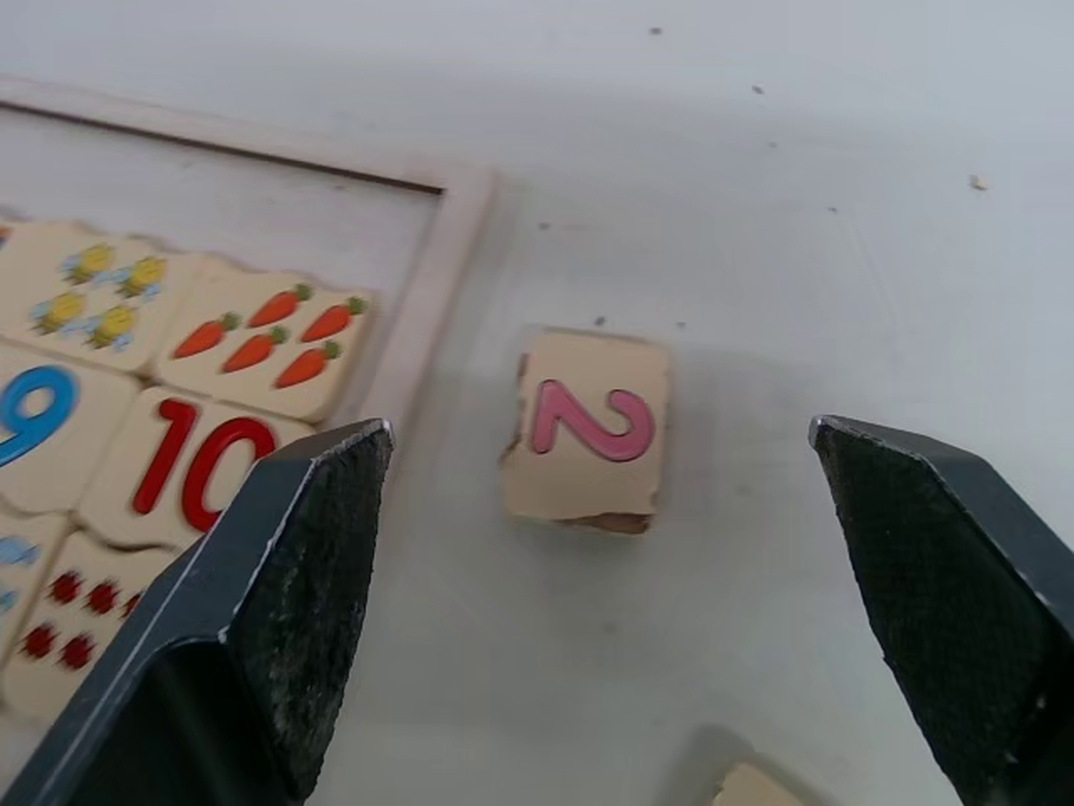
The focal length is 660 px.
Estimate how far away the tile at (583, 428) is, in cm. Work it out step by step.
Real span ≈ 2.6 cm
Edges: (520, 418), (664, 442)
Span in pixels = √((664 - 520)² + (442 - 418)²) = 146 px
Depth = focal length × real span / span in pixels = 660 × 2.6 / 146 = 11.8 cm
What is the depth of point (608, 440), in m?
0.116
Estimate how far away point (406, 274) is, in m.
0.132
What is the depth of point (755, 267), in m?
0.132
